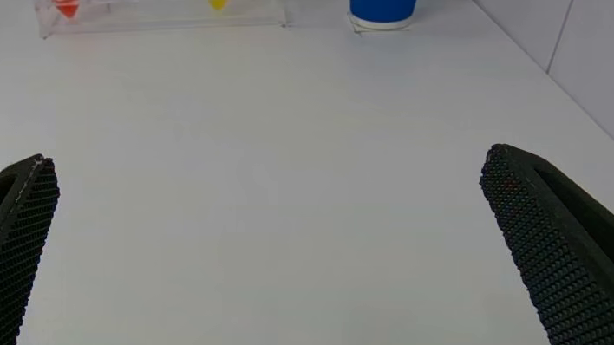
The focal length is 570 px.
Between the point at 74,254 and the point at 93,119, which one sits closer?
the point at 74,254

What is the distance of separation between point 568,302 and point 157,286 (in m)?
0.216

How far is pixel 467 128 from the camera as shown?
409mm

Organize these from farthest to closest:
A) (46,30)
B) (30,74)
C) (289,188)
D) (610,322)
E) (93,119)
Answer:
(46,30)
(30,74)
(93,119)
(289,188)
(610,322)

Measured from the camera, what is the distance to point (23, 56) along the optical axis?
1.577 feet

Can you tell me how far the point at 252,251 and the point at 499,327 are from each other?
0.123 metres

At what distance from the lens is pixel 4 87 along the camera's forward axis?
0.433 metres

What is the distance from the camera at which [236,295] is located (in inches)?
10.83

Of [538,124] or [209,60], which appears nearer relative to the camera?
[538,124]

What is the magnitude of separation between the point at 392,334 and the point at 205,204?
131 mm

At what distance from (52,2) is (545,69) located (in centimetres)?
43.4

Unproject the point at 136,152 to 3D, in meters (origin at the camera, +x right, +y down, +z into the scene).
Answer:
(-0.115, -0.014, 0.369)

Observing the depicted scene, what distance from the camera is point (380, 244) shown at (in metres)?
0.310

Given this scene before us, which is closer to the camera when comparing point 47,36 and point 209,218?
point 209,218

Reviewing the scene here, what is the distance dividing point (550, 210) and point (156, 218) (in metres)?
0.249

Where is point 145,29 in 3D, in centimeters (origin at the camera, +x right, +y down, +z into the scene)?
(-15.6, -13.8, 53.1)

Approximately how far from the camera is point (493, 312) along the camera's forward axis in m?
0.277

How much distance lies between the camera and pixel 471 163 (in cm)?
37.5

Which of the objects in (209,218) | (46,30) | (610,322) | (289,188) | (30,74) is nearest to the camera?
(610,322)

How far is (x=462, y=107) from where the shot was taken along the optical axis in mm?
431

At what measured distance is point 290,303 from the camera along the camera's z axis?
27.3cm

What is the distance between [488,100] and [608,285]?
370 millimetres

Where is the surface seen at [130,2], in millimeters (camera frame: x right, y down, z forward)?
(-169, -163, 527)
